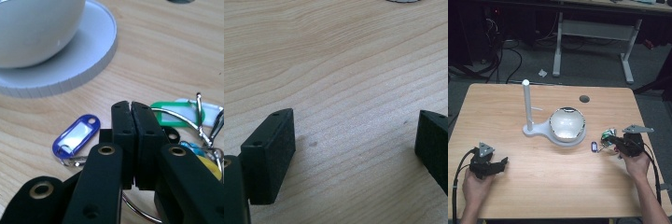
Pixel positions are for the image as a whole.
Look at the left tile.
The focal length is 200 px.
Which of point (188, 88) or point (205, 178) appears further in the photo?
point (188, 88)

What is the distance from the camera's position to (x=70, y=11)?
0.531ft

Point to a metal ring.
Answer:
(139, 208)

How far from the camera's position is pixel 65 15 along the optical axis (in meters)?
0.16

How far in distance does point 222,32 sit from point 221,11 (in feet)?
0.15

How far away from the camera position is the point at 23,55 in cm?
16.5

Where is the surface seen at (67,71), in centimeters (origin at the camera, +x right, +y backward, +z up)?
(-4.3, -19.6, 3.9)

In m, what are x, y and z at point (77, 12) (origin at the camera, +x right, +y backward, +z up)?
(-0.029, -0.172, 0.085)

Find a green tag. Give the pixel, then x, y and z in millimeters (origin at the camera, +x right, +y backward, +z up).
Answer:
[179, 122], at (58, -174, -9)

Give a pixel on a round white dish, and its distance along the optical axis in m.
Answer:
[74,58], 0.206 m

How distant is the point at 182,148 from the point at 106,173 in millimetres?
31

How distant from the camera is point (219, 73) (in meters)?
0.21

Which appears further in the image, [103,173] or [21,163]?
[21,163]

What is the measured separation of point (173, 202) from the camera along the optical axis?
68 mm

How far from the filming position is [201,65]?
0.698 feet

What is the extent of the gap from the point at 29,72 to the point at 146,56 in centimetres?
12.3

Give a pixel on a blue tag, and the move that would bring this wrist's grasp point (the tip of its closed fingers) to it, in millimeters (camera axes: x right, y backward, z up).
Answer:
[75, 135], offset (-39, -59, -14)

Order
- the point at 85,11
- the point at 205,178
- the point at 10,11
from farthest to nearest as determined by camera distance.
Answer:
the point at 85,11
the point at 10,11
the point at 205,178

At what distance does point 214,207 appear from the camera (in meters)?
0.05

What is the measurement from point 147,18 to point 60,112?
0.565 feet

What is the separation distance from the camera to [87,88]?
7.97 inches

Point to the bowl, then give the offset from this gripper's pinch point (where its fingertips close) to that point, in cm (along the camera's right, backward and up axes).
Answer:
(8, 28), offset (-8.0, -2.7, 6.4)
